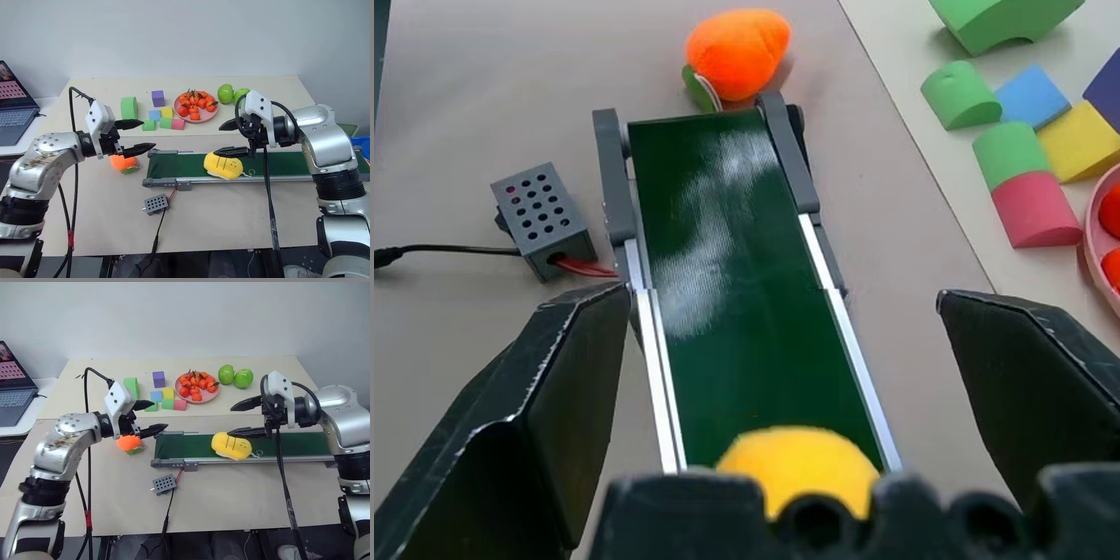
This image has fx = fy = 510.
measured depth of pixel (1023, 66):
0.437 m
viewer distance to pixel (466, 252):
0.289 m
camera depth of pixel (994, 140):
0.363 m
